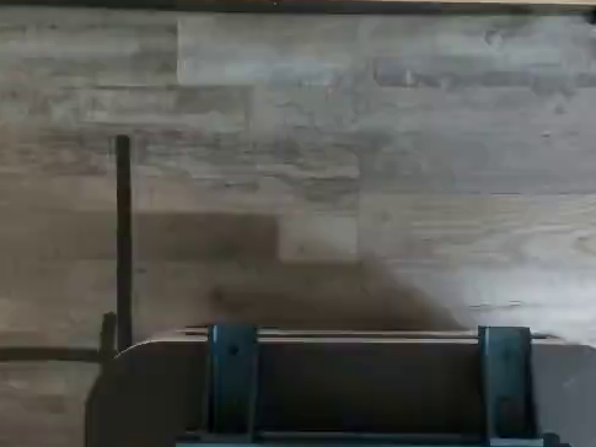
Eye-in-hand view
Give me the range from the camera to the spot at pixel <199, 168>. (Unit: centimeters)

100.3

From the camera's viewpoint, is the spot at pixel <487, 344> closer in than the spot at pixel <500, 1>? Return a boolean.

true

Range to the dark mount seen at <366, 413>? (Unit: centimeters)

63.4

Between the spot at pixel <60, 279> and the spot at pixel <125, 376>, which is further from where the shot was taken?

spot at pixel <60, 279>

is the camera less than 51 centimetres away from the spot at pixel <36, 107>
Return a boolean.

false

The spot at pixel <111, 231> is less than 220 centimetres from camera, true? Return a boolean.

true

